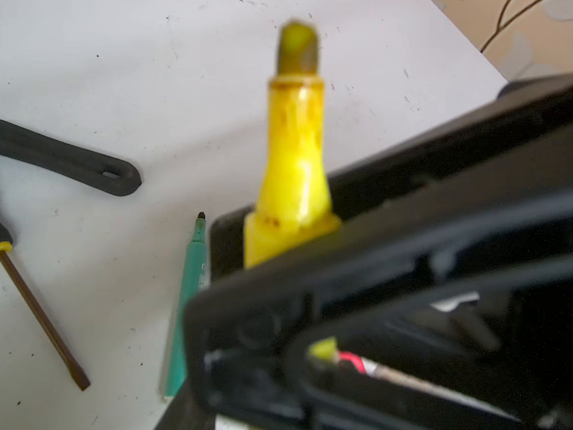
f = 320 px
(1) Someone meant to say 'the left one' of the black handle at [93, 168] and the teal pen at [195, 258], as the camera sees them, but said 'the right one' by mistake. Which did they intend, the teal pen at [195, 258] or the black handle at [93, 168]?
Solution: The black handle.
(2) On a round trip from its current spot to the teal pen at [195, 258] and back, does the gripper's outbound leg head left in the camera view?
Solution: Yes.
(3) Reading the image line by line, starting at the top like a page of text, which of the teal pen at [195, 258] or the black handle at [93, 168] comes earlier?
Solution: The black handle.
